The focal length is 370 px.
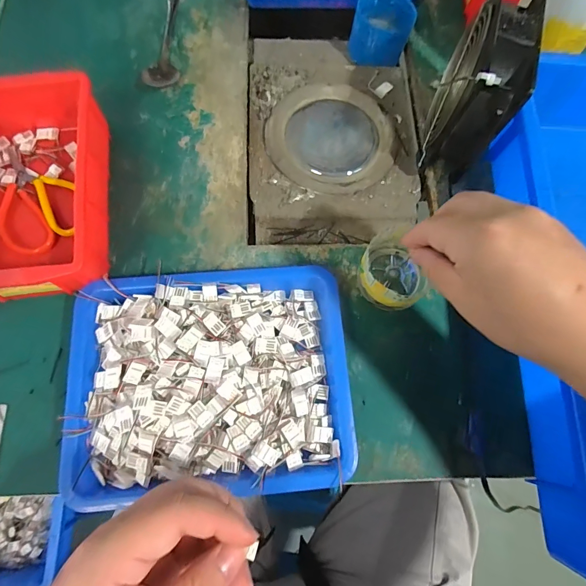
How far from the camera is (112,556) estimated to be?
17.1 centimetres

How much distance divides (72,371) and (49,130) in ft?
0.80

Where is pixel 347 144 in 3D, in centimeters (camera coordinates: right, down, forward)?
(5.8, -15.7, 38.4)

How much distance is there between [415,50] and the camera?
0.42 meters

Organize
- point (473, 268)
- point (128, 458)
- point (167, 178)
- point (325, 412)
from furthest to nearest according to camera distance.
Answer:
point (167, 178) > point (325, 412) > point (128, 458) > point (473, 268)

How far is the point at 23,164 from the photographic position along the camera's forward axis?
13.67 inches

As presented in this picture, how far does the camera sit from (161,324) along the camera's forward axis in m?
0.29

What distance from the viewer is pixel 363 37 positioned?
38.9 centimetres

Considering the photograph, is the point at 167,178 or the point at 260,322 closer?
the point at 260,322

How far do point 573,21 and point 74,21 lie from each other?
1.611 ft

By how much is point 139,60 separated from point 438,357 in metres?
0.44

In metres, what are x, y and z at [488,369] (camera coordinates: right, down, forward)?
(0.170, 0.067, 0.318)

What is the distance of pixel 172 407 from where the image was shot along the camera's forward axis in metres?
0.27

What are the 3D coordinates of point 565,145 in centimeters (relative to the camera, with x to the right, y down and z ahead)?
(27.5, -14.9, 36.8)

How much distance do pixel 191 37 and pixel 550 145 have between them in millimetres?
397

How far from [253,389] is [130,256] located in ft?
0.56

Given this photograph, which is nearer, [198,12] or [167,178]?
[167,178]

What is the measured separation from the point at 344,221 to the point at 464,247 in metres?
0.18

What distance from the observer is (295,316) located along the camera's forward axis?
321 mm

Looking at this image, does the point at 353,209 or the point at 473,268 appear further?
the point at 353,209

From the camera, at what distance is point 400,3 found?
1.262 feet

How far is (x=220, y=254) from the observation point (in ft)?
1.13

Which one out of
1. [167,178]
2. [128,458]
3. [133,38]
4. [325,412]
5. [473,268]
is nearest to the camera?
[473,268]
